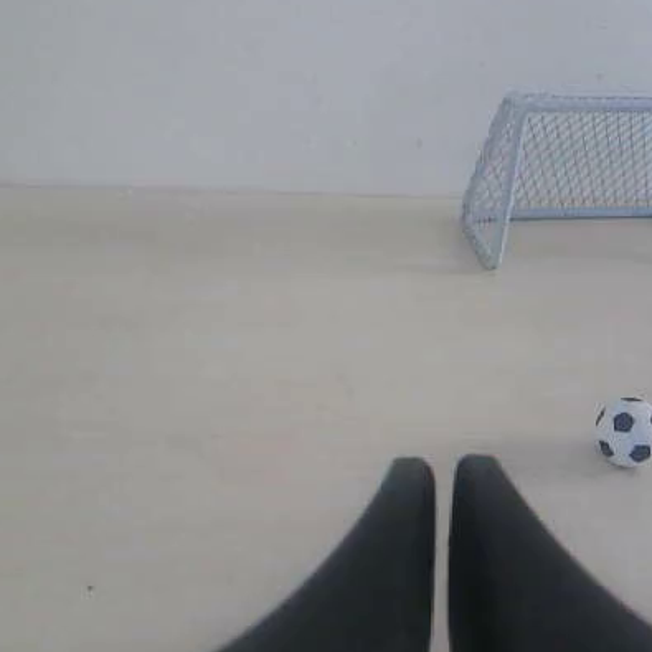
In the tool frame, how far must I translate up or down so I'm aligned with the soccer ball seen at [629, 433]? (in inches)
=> Shift 4.5 inches down.
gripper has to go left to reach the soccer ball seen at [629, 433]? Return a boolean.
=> false
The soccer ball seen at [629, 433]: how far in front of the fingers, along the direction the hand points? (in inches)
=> About 10.2 inches, forward only.
